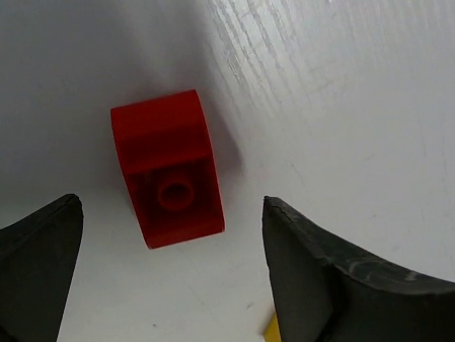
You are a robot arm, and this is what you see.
- Along the approach direction, how far must the gripper still advance to reach the red lego? Report lengths in millimetres.
- About 8 millimeters.
